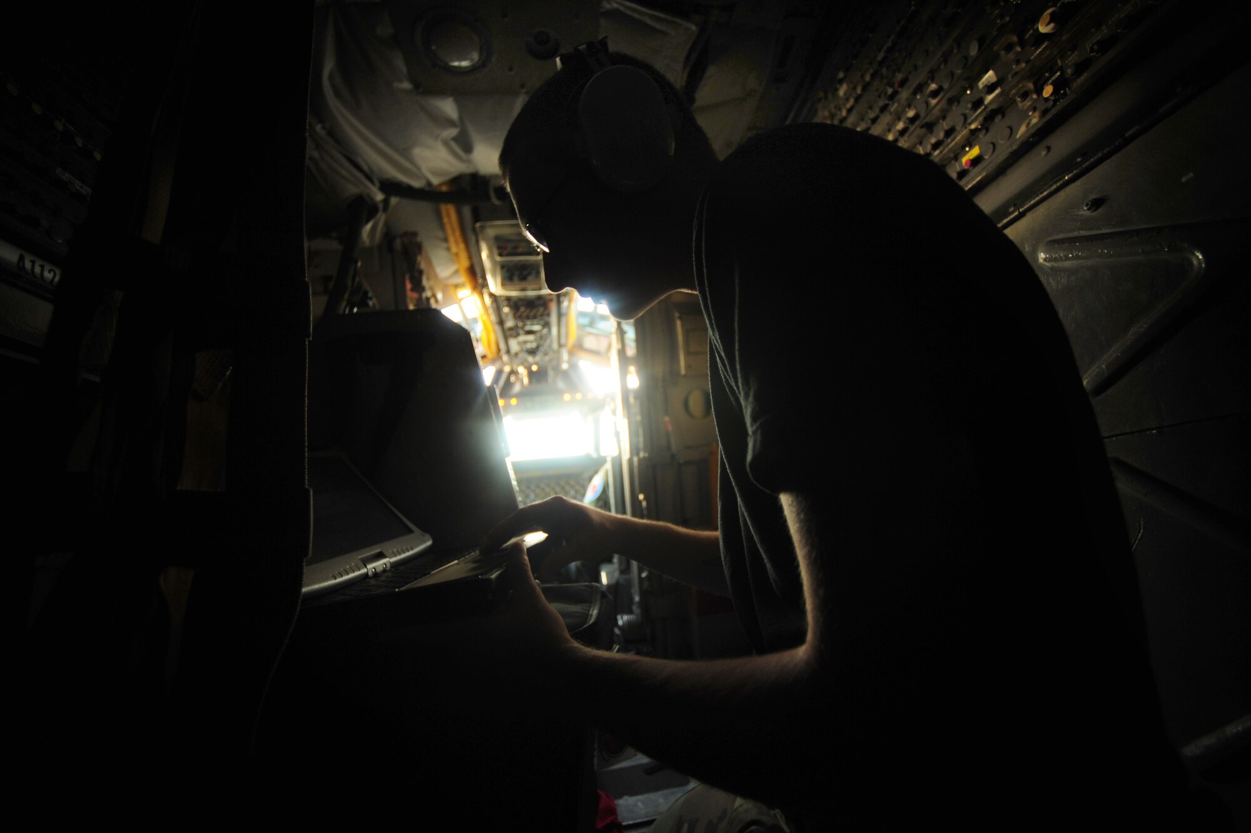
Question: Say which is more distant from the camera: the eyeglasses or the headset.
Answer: eyeglasses

